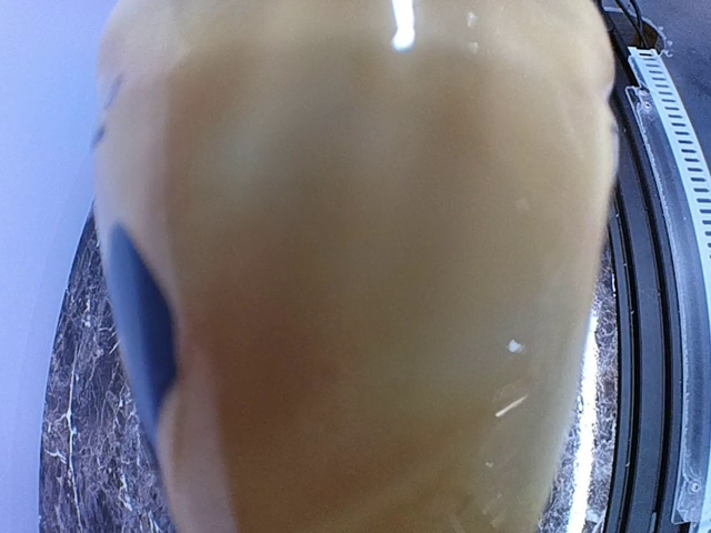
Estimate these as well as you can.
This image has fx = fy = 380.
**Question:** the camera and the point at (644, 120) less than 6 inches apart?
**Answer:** no

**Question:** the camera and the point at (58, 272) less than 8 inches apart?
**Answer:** no

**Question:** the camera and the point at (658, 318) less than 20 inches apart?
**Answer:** yes

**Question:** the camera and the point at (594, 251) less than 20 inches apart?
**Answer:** yes

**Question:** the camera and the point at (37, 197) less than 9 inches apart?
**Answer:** no

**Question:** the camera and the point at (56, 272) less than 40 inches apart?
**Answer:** yes

